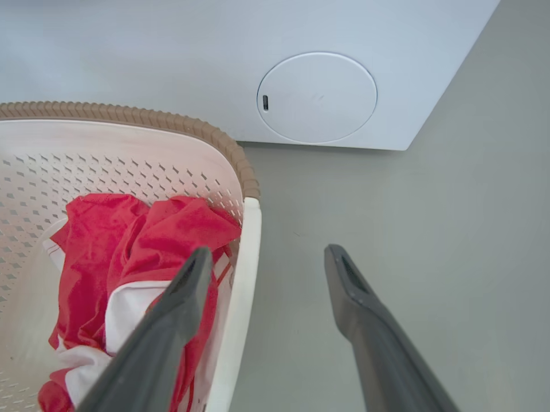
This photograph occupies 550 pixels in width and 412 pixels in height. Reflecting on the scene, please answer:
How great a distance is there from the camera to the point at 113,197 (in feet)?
0.845

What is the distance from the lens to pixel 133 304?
178mm

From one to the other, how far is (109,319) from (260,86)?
0.220m

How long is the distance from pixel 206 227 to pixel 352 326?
0.156 meters

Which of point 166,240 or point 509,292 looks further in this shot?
point 509,292

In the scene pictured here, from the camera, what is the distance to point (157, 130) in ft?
0.619

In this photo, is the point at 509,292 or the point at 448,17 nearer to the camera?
the point at 448,17

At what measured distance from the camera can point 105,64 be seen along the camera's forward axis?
243mm

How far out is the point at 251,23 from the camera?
197 mm

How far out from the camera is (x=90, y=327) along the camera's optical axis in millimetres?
224

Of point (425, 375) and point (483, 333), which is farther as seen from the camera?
point (483, 333)

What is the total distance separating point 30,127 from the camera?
0.201 meters

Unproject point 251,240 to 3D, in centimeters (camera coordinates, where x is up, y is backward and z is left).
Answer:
(-1.7, -13.6, 1.1)

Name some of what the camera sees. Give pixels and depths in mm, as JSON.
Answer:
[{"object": "white washer", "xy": [125, 46], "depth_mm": 223}, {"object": "round hatch", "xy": [317, 98], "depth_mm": 258}]

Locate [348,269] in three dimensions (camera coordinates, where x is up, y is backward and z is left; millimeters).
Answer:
(-21, -95, -25)

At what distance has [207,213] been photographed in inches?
8.59

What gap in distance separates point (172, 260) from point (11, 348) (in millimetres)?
220

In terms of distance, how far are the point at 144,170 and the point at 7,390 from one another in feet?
0.742
